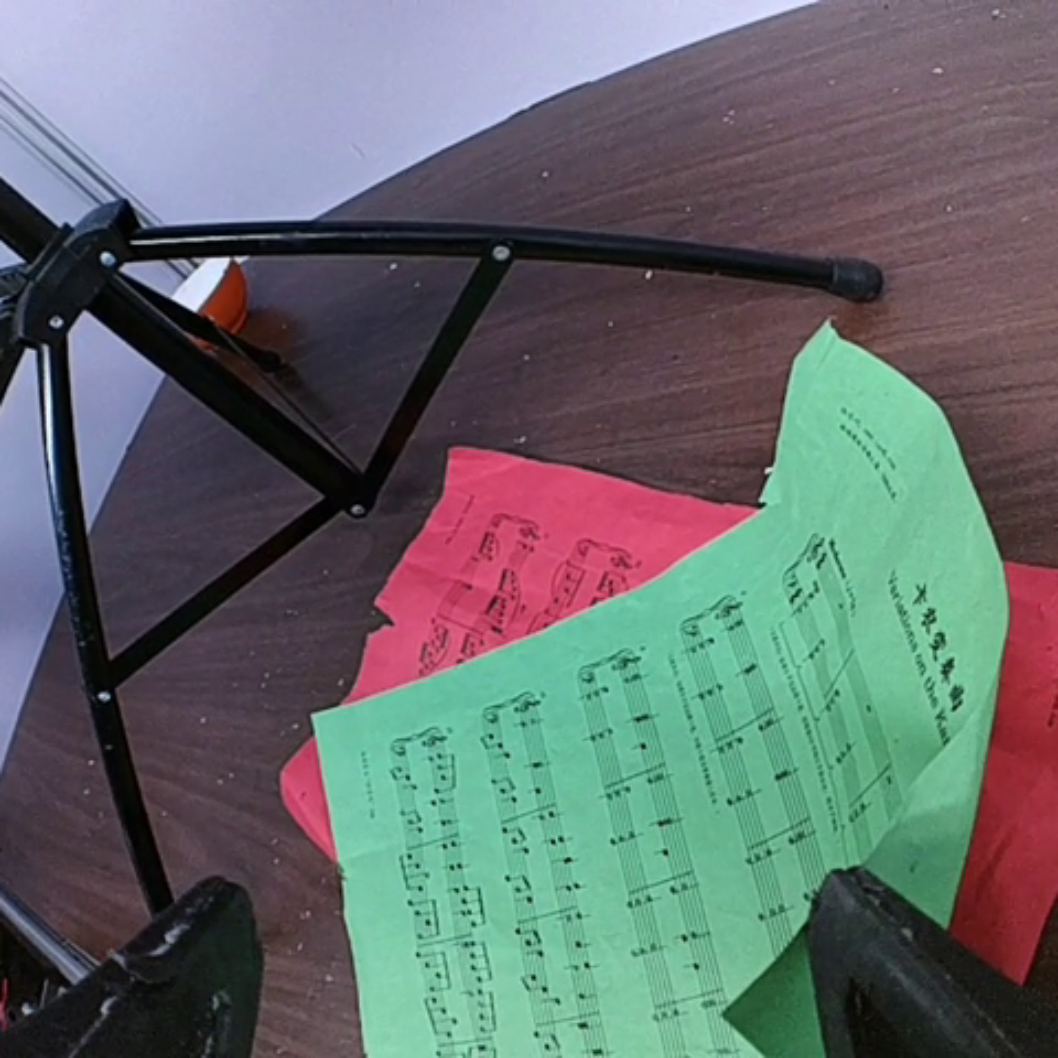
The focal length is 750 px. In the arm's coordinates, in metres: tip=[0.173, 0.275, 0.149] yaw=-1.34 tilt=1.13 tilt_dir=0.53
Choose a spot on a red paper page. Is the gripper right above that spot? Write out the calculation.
Red paper page: at (523, 545)
Going straight down, the gripper lands at: (783, 942)
Gap right in the picture ≈ -0.084 m
Gap up in the picture ≈ 0.172 m
Picture right, in the arm's axes = (cos(yaw), sin(yaw)) = (cos(-1.34), sin(-1.34)) = (0.229, -0.973)
Picture up, in the arm's axes = (-sin(yaw), cos(yaw)) = (0.973, 0.229)
Move = gap right × picture right + gap up × picture up = -0.084 × (0.229, -0.973) + 0.172 × (0.973, 0.229) = (0.148, 0.121) m
Target = tip + move = (0.173, 0.275) + (0.148, 0.121) = (0.321, 0.396) m
Length of the move = √(0.148² + 0.121²) = 0.191 m
Lined up (within 0.02 m)? 0.191 ≥ 0.02, so no
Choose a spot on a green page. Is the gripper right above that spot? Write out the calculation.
Green page: at (591, 821)
Going straight down, the gripper lands at: (783, 942)
Gap right in the picture ≈ -0.063 m
Gap up in the picture ≈ 0.051 m
Picture right, in the arm's axes = (cos(yaw), sin(yaw)) = (cos(-1.34), sin(-1.34)) = (0.229, -0.973)
Picture up, in the arm's axes = (-sin(yaw), cos(yaw)) = (0.973, 0.229)
Move = gap right × picture right + gap up × picture up = -0.063 × (0.229, -0.973) + 0.051 × (0.973, 0.229) = (0.035, 0.073) m
Target = tip + move = (0.173, 0.275) + (0.035, 0.073) = (0.208, 0.348) m
Length of the move = √(0.035² + 0.073²) = 0.081 m
Lined up (within 0.02 m)? 0.081 ≥ 0.02, so no
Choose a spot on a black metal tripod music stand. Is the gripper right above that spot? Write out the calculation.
Black metal tripod music stand: at (73, 276)
Going straight down, the gripper lands at: (783, 942)
Gap right in the picture ≈ -0.153 m
Gap up in the picture ≈ 0.204 m
Picture right, in the arm's axes = (cos(yaw), sin(yaw)) = (cos(-1.34), sin(-1.34)) = (0.229, -0.973)
Picture up, in the arm's axes = (-sin(yaw), cos(yaw)) = (0.973, 0.229)
Move = gap right × picture right + gap up × picture up = -0.153 × (0.229, -0.973) + 0.204 × (0.973, 0.229) = (0.163, 0.196) m
Target = tip + move = (0.173, 0.275) + (0.163, 0.196) = (0.336, 0.471) m
Length of the move = √(0.163² + 0.196²) = 0.255 m
Lined up (within 0.02 m)? 0.255 ≥ 0.02, so no
